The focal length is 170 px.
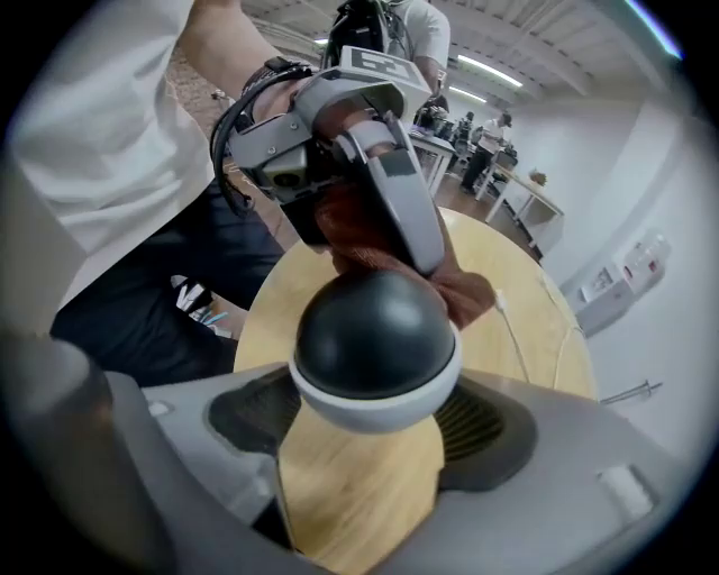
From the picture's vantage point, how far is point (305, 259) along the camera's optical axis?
7.49 inches

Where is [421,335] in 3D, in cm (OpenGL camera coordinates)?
(1.9, -1.7, -5.3)

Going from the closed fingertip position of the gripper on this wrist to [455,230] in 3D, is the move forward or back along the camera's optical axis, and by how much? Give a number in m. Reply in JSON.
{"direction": "forward", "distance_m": 0.178}

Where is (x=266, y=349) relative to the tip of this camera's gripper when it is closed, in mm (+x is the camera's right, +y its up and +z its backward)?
(-75, -4, -21)

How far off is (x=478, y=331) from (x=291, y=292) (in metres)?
0.203

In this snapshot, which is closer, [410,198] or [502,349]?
[410,198]

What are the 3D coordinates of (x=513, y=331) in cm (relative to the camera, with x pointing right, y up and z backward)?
(19.1, -6.2, -17.0)

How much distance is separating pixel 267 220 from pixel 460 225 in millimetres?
1615

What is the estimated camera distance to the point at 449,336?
0.199 feet

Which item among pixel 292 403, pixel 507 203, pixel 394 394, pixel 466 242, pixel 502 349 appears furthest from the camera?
pixel 507 203

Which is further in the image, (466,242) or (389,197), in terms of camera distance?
(466,242)

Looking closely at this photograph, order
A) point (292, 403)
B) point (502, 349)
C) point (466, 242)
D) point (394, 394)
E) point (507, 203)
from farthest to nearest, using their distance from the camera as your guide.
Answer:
point (507, 203) > point (466, 242) > point (502, 349) > point (292, 403) > point (394, 394)

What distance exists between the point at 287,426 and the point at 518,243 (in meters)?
2.755

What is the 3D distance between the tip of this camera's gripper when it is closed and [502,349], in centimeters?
17.2

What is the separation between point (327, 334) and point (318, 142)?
4.91 inches

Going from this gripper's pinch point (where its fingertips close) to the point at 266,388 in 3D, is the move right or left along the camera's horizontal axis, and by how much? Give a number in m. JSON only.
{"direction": "left", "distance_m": 0.032}

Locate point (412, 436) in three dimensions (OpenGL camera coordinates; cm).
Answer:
(3.7, -11.7, -10.1)

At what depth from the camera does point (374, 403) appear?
47 millimetres

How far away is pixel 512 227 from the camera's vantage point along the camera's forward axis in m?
2.034

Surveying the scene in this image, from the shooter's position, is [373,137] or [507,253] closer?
[373,137]

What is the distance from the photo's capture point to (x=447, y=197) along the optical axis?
6.999 feet

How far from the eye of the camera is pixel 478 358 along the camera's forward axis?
14.4 centimetres

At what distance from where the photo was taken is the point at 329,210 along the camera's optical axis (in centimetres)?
9.8

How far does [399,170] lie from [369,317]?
0.257ft

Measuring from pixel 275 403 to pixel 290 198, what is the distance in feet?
0.463

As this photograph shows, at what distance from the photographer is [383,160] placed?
0.077 m

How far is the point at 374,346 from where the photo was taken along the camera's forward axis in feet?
0.164
